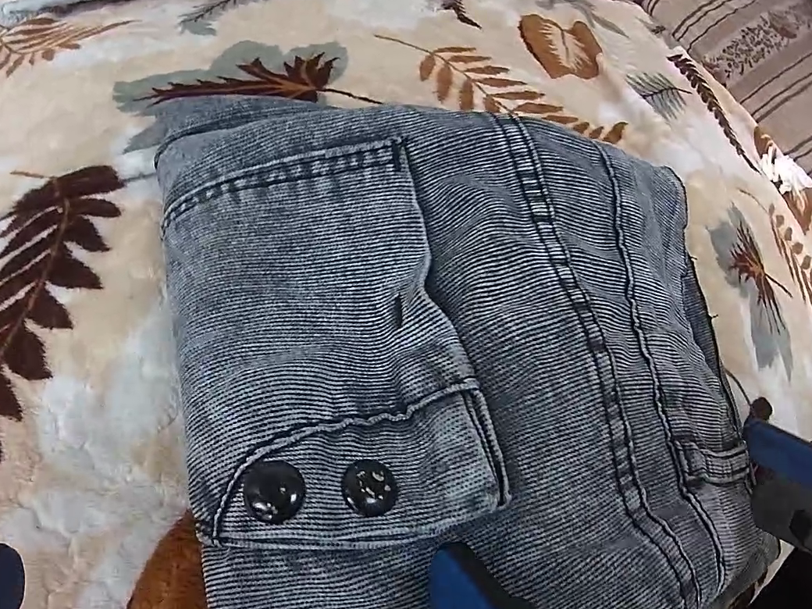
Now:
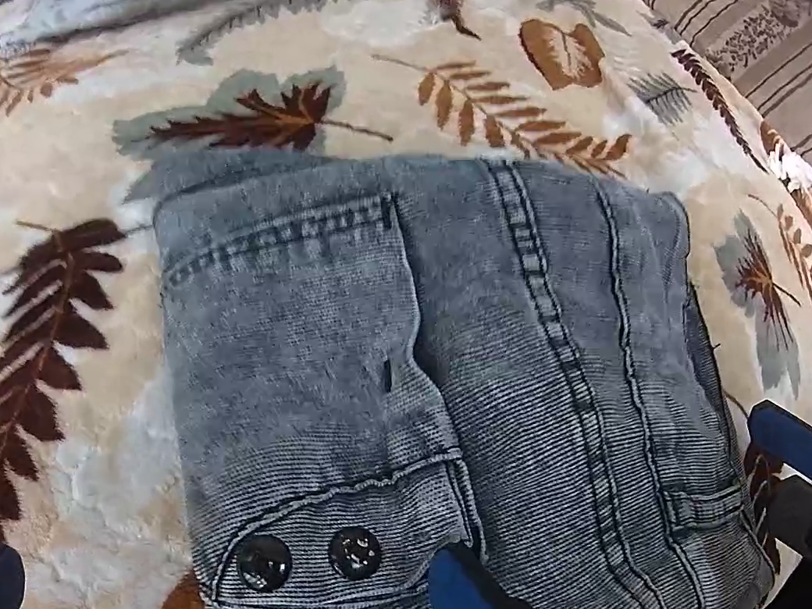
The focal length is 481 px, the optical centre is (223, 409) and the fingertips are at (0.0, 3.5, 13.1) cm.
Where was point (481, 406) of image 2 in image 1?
[496, 338]
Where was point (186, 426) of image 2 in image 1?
[190, 349]
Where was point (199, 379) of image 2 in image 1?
[205, 303]
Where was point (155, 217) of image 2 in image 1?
[158, 159]
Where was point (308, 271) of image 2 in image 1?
[318, 206]
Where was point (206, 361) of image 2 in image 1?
[212, 285]
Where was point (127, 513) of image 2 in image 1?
[117, 453]
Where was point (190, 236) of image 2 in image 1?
[197, 169]
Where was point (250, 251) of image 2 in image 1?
[259, 186]
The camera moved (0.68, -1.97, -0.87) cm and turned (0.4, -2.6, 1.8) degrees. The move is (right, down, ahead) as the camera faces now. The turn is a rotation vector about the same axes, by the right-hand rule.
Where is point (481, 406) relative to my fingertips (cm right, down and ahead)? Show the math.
Same point in image 1: (496, 338)
Lens distortion: too large to triangulate
Estimated depth ~ 11.9 cm
Right of the camera ~ 7.1 cm
Down from the camera ~ -0.1 cm
Offset = (right, down, depth) - fingertips = (7.1, -0.1, 11.9) - (0.0, 3.5, 13.1) = (7.1, -3.6, -1.2) cm
Would the fingertips close on that exact spot? no
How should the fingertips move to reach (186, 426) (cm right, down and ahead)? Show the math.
Same point in image 1: (190, 349)
Lens distortion: small
Corrected for the turn = (190, 349) rotated by (-0.4, 2.6, -1.8) degrees = (210, 353)
Parallax in y = 353 - 426 = -73 px
Pixels from centre = 353 - 409 = -56 px
Depth = (focal length * move down - pixels from centre * move ahead) / parallax = (481 * (-1.97) - (-56) * (-0.87)) / (-73) = (-947.57 - 48.72) / (-73) = -996.29 / (-73) = 13.6 cm
Right of the camera = (x - centre x) * depth / focal length = (186 - 223) * 13.6 / 481 = -1.0 cm
Down from the camera = (y - centre y) * depth / focal length = (426 - 409) * 13.6 / 481 = 0.5 cm
Offset = (right, down, depth) - fingertips = (-1.0, 0.5, 13.6) - (0.0, 3.5, 13.1) = (-1.0, -3.0, 0.5) cm
Would the fingertips close on that exact spot? no
